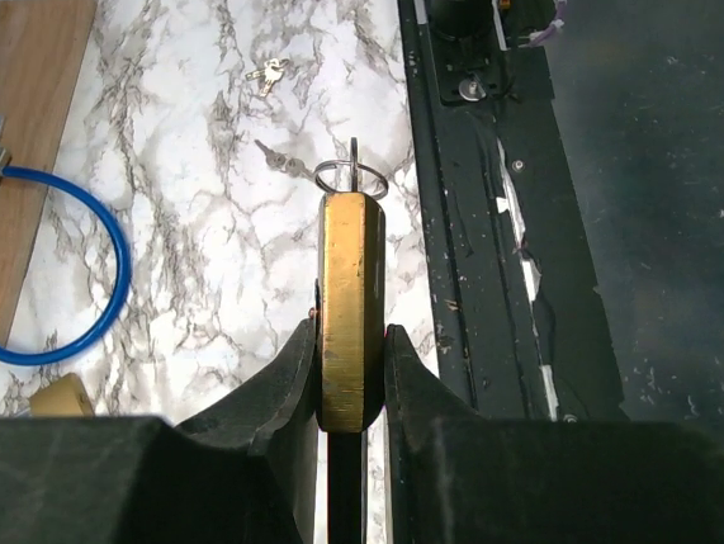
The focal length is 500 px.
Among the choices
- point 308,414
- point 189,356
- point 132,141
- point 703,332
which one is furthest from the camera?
point 132,141

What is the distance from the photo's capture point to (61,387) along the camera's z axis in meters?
0.471

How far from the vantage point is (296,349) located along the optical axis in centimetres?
11.8

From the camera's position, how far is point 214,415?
0.080 metres

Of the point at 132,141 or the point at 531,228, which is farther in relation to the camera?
the point at 132,141

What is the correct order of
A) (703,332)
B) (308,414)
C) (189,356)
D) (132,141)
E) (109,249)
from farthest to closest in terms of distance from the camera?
(132,141), (109,249), (189,356), (703,332), (308,414)

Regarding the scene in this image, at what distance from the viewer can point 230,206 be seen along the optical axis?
0.517 m

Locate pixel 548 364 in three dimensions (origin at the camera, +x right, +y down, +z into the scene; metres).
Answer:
(0.162, 0.080, 0.424)

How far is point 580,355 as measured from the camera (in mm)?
422

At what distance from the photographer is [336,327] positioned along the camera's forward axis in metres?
0.107

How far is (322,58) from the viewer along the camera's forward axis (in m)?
0.555

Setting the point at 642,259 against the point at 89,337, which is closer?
the point at 642,259

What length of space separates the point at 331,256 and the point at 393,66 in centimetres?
48.7

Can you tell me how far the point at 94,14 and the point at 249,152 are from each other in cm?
30.3

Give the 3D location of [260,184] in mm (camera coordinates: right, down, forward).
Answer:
(-105, -91, 519)

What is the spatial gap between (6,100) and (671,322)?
746mm

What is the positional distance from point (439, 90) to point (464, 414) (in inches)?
19.26

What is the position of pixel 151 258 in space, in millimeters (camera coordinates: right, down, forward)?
(-215, -14, 513)

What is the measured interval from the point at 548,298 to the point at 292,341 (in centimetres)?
36.7

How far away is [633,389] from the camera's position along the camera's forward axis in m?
0.408

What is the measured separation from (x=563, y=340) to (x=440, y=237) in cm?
14.6

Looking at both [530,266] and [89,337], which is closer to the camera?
[530,266]

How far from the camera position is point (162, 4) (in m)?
0.614
